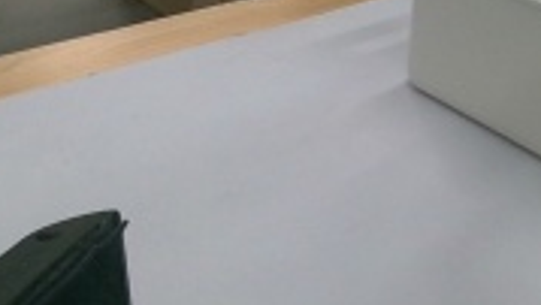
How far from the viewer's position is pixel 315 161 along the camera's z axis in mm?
382

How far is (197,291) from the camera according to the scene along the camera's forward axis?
11.70 inches

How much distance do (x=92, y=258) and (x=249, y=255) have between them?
23.4 cm

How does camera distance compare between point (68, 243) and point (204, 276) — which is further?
point (204, 276)

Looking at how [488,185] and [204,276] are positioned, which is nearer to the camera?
[204,276]

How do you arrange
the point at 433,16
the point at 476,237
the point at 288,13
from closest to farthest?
the point at 476,237, the point at 433,16, the point at 288,13

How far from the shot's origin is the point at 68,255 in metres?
0.08

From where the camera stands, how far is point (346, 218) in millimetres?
340

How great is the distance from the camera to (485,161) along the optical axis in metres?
0.39

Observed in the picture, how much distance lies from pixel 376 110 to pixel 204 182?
0.13m

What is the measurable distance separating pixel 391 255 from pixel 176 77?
8.33 inches

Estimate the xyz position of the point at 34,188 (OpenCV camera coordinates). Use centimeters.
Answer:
(-11.9, 1.9, 35.4)

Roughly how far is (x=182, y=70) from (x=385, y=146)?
6.10 inches

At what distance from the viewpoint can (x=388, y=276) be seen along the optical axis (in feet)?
1.00

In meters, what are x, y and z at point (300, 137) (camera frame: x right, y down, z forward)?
(0.019, -0.009, 0.401)

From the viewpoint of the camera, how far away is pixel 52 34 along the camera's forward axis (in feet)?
6.13

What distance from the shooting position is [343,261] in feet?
1.03

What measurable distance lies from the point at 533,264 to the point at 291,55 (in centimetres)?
24.7

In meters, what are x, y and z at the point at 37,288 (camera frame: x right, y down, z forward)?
(-0.025, 0.015, 0.075)

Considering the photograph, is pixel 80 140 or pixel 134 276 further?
pixel 80 140

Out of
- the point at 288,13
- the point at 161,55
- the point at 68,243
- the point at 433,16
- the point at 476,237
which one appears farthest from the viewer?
the point at 288,13

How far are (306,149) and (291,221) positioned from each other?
0.07m

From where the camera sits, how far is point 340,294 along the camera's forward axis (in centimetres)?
29.5
